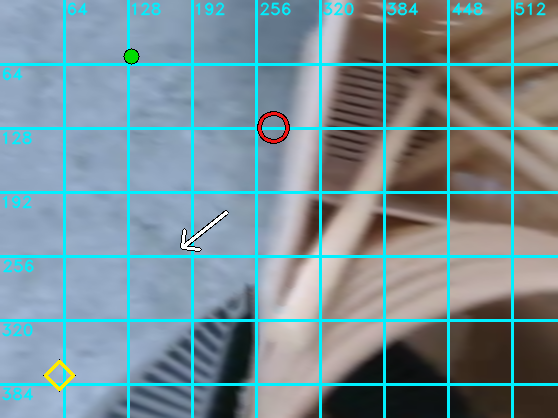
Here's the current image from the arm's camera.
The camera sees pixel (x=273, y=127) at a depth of 9.1 inches.
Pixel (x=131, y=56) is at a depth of 9.2 inches.
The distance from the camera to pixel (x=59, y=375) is 10.3 inches.
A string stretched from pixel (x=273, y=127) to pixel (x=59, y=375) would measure 6.5 inches.
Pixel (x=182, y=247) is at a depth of 9.5 inches.
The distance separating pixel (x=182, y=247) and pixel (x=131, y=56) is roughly 3.5 inches.
